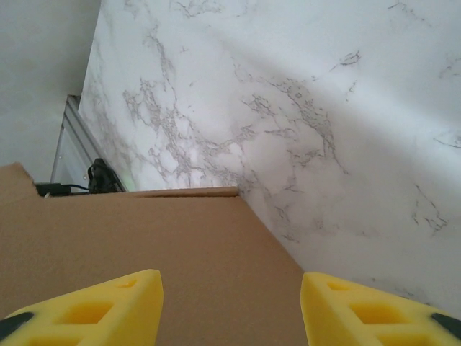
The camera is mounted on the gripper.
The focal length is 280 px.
fingertips—the paper box at (144,238) distance in centimetres?
=> 8.3 cm
